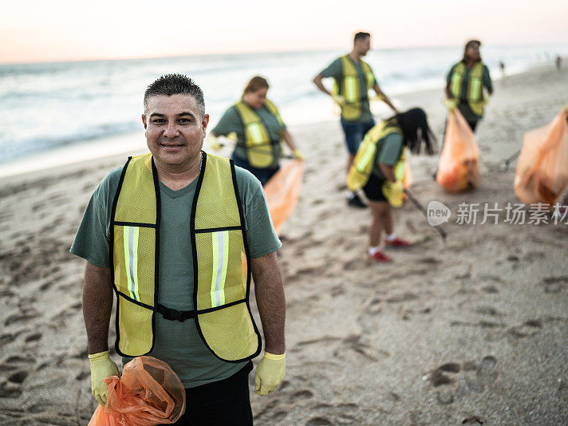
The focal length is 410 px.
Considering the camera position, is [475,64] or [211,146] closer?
[211,146]

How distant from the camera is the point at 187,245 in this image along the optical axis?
131 cm

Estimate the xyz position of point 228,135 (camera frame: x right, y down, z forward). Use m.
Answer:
(-0.51, -0.71, 3.75)

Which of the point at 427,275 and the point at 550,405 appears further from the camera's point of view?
the point at 427,275

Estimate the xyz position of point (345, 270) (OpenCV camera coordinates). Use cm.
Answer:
(55, 52, 364)

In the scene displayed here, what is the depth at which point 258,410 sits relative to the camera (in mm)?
2313

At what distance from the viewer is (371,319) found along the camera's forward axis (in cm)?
298

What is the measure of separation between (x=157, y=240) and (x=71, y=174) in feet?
21.6

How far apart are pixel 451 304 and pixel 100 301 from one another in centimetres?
249

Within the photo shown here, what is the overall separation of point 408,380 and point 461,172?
2.95m

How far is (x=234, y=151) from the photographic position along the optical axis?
3.88m

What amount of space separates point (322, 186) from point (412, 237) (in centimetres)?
182

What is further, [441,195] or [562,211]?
[441,195]

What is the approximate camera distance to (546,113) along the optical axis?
8.23 meters

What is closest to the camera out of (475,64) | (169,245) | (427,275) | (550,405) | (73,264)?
(169,245)

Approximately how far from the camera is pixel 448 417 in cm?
212

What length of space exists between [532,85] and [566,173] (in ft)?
40.0

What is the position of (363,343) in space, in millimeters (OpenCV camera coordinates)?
(535, 879, 2753)

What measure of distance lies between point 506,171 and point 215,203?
502cm

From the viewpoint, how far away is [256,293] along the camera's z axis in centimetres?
150

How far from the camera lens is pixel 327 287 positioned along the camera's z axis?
343 cm

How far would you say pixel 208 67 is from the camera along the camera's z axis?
36.3m

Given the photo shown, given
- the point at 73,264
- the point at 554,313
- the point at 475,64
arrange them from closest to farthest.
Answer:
the point at 554,313 < the point at 73,264 < the point at 475,64
